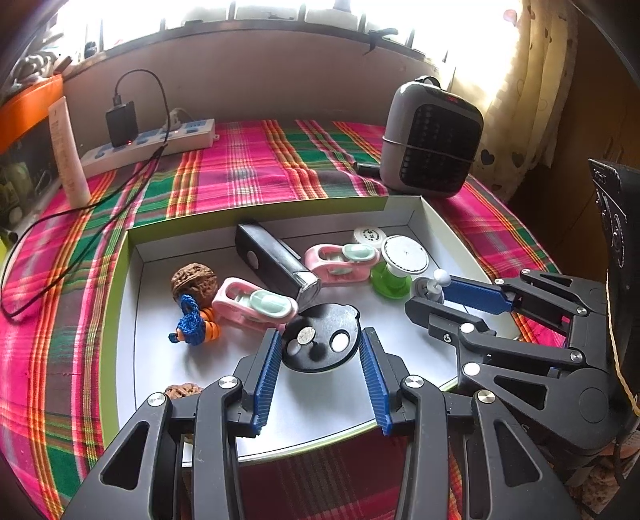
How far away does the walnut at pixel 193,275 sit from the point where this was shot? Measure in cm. Depth: 13 centimeters.
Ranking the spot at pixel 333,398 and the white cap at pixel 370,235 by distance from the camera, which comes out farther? The white cap at pixel 370,235.
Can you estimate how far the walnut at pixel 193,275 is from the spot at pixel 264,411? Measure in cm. Close to 9 centimeters.
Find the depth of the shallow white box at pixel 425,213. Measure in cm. Roughly 20 centimeters.
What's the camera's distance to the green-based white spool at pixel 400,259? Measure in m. I'd estimate 0.15 meters.
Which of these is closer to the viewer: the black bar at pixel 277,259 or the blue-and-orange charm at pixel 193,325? That's the blue-and-orange charm.
